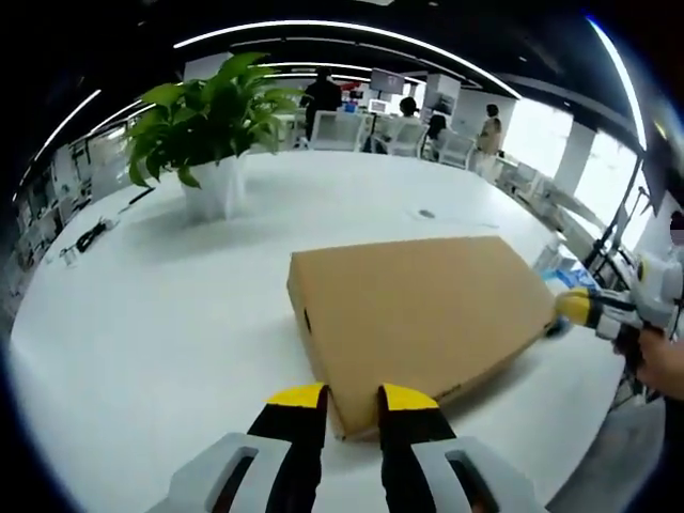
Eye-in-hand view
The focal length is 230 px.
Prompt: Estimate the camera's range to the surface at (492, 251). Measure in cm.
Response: About 24.8cm.

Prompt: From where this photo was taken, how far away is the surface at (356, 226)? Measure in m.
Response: Close to 0.424m.

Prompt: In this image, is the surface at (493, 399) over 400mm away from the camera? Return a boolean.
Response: false

